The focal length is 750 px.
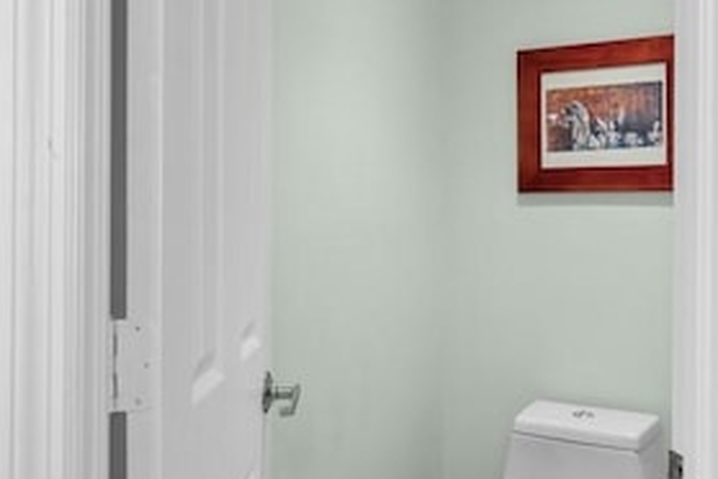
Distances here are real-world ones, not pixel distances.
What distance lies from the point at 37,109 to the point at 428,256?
1671 mm

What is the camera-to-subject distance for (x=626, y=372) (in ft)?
6.91

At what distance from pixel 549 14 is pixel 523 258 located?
0.74 m

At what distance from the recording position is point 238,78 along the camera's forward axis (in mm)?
1082

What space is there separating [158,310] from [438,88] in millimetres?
1702

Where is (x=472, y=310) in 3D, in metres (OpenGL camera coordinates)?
(0.37, -0.22, -2.37)

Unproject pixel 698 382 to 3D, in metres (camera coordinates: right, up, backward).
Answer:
(0.30, -0.13, -0.65)

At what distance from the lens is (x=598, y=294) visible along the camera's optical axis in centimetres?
215

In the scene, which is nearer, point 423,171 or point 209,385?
point 209,385

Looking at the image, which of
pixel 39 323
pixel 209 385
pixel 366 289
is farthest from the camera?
pixel 366 289

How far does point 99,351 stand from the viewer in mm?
778

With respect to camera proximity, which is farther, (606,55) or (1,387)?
(606,55)

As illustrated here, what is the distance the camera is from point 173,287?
0.86m

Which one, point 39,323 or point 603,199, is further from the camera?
point 603,199

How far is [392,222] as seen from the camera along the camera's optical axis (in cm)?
214

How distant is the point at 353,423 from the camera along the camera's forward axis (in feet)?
6.56

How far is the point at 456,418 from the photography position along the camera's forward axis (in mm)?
2399

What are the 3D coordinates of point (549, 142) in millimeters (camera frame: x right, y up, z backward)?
(573, 289, -2200)

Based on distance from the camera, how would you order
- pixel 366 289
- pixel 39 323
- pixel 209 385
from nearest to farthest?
pixel 39 323
pixel 209 385
pixel 366 289

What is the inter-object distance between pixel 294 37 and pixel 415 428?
3.95 feet

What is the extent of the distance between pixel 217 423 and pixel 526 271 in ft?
4.74

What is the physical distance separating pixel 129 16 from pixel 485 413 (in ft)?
6.03

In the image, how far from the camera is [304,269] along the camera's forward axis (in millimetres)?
1831
